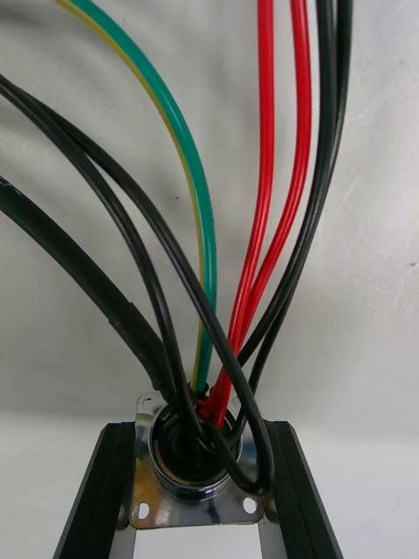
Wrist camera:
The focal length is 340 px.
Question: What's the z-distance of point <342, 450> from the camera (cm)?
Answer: 10.9 centimeters

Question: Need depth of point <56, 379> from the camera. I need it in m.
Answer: 0.102 meters

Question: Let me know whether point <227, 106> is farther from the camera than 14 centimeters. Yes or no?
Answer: no

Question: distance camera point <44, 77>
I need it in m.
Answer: 0.065 meters

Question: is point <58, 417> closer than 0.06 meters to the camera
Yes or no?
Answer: no

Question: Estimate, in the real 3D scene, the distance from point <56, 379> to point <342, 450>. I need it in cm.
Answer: 9.2 centimeters

